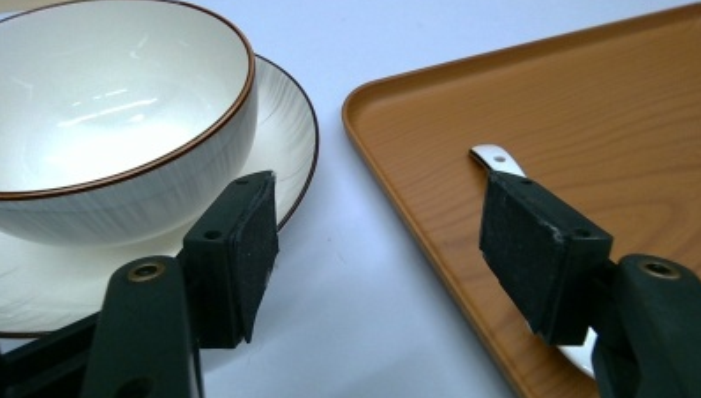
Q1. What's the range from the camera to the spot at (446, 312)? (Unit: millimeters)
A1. 160 millimeters

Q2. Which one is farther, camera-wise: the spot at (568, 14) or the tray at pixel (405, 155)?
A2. The spot at (568, 14)

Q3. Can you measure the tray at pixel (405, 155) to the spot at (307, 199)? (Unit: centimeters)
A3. 6.1 centimeters

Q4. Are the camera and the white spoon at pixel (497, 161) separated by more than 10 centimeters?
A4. Yes

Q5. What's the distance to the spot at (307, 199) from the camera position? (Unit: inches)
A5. 7.7 inches

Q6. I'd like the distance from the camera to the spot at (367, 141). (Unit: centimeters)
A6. 22.0 centimeters

